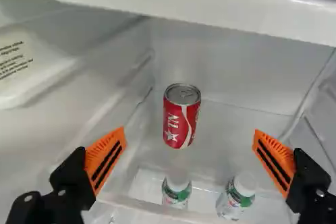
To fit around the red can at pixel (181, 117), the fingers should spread 5.4 cm.
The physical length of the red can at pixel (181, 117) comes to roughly 10.8 cm.
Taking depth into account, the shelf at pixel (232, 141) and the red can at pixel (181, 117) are 27.8 cm apart.
